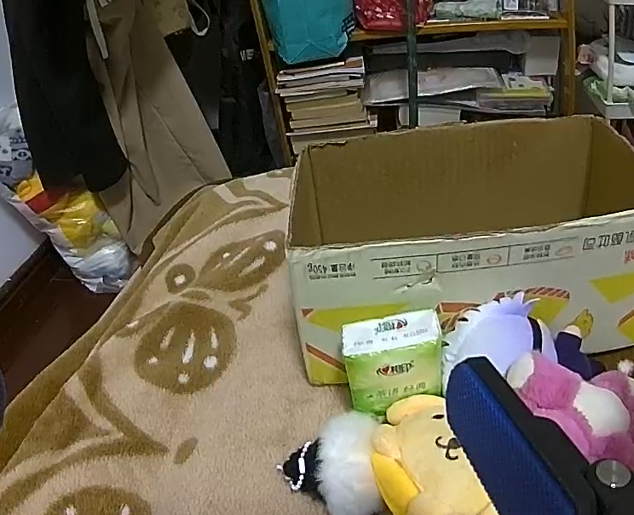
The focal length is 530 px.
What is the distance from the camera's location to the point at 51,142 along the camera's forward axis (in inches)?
36.30

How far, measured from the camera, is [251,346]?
40.1 centimetres

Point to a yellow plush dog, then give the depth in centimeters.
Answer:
(422, 473), 23.5 centimeters

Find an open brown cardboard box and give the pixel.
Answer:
(481, 252)

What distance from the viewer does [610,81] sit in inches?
34.54

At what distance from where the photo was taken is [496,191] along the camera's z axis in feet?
1.351

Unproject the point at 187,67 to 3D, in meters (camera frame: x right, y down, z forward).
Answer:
(-0.282, -0.422, 1.089)

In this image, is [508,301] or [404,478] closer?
[404,478]

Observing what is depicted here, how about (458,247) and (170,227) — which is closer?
(458,247)

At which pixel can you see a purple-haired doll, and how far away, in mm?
(498, 329), 283 mm

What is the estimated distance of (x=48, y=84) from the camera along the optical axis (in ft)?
2.815

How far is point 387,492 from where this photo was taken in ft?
0.798

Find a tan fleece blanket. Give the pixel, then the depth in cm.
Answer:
[149, 422], 35.9 cm

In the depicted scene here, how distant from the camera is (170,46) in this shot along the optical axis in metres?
1.040

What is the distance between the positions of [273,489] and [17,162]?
930 mm

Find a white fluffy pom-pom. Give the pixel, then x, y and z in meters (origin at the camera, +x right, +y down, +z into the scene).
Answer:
(341, 465), at (0.015, 0.107, 0.257)

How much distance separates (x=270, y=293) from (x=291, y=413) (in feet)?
0.437

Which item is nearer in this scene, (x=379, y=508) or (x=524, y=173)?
(x=379, y=508)

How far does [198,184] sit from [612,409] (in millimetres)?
1058

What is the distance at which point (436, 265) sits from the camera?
281 mm

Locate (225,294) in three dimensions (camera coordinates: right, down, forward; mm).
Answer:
(-80, 33, 459)

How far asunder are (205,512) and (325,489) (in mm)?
84

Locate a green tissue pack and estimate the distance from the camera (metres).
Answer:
[392,358], 0.273 metres
